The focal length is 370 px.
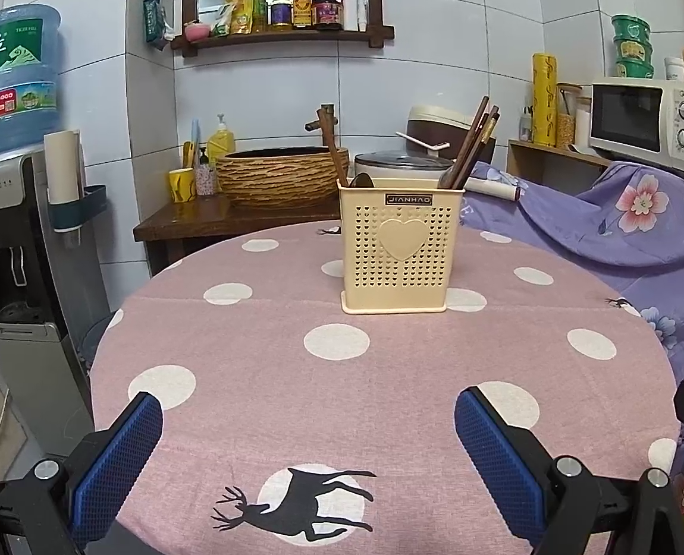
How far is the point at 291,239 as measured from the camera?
0.709 meters

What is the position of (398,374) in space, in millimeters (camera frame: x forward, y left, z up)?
(341, -56, -93)

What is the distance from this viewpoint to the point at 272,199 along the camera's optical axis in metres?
0.910

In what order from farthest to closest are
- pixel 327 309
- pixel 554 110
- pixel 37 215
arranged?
pixel 554 110, pixel 37 215, pixel 327 309

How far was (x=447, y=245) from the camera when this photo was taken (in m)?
0.417

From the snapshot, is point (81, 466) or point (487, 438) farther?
point (487, 438)

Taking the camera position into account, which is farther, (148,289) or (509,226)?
(509,226)

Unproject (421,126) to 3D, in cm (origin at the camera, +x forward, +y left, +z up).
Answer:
(108.4, -26.3, 48.2)

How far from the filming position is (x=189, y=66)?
3.534 feet

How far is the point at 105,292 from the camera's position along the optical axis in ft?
3.141

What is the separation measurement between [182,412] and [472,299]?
38.6 centimetres

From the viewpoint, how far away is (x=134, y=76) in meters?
0.774

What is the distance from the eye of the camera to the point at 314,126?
3.610 ft

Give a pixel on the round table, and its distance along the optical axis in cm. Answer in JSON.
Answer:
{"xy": [251, 363], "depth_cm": 35.2}

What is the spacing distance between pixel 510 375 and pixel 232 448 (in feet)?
0.881

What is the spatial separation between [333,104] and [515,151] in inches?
29.70

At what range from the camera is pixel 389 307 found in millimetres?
450

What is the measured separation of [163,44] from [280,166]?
0.579 meters
